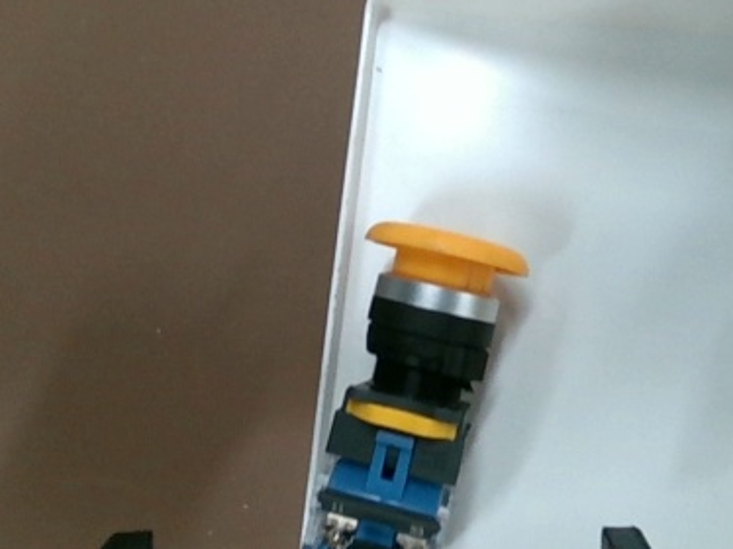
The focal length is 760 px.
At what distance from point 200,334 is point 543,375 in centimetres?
27.5

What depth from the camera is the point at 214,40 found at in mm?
439

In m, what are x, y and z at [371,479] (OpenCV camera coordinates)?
(0.001, 0.042, 0.158)

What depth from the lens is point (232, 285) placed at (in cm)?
43.1

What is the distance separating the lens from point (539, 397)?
7.67 inches

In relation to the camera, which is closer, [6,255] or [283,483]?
[283,483]

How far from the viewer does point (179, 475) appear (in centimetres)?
43.1

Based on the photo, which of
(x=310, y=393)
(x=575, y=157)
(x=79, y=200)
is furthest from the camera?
(x=79, y=200)

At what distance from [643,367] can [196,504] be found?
0.309 m

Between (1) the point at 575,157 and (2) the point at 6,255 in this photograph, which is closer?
(1) the point at 575,157

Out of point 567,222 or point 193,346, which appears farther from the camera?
point 193,346

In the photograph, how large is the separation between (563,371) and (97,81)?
0.358 meters

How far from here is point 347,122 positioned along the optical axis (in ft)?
1.387

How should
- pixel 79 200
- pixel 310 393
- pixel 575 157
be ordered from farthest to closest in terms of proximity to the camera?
pixel 79 200
pixel 310 393
pixel 575 157

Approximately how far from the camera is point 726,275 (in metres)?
0.182

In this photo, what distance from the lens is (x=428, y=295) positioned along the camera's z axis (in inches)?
6.33

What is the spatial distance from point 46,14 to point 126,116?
3.20 inches

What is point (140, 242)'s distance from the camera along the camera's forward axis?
0.442 meters

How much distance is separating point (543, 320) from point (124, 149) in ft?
1.062

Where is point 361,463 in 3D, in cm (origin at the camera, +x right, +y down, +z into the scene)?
(-0.1, 4.0, 16.1)

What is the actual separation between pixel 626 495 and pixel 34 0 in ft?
1.430

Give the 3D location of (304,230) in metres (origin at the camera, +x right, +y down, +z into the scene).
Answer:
(-0.033, -0.024, 0.425)

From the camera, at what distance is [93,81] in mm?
452
